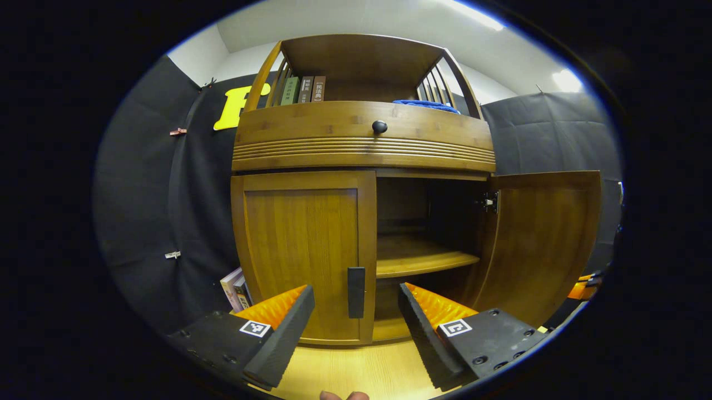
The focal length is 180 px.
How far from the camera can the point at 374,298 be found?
0.325 metres

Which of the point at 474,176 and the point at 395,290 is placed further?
the point at 395,290

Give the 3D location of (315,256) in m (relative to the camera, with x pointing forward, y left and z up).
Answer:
(0.312, 0.071, -0.113)

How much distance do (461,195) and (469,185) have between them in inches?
2.09

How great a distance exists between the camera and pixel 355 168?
0.298m

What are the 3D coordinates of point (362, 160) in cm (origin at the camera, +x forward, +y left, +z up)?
(28.6, -1.5, 7.9)

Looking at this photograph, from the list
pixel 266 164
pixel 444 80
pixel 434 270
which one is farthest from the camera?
pixel 444 80

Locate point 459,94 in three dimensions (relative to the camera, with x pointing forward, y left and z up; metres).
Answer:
(0.868, -0.755, 0.873)

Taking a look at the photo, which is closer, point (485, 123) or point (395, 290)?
point (485, 123)

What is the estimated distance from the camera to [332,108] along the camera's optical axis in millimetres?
286

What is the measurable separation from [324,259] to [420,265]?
0.216m

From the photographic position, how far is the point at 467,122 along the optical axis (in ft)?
0.961

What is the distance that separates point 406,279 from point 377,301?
0.196 metres

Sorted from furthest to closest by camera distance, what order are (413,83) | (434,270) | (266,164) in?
(413,83) > (434,270) > (266,164)

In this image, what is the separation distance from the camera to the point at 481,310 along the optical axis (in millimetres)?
286

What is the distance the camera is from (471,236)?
0.392 meters

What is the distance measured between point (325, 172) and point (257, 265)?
0.254 meters

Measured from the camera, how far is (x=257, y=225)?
0.987ft

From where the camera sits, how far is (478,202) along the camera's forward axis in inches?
14.31

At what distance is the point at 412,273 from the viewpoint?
1.120 feet

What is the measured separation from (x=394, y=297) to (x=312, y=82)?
100.4cm

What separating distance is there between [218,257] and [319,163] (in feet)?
2.825

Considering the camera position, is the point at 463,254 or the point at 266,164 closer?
the point at 266,164
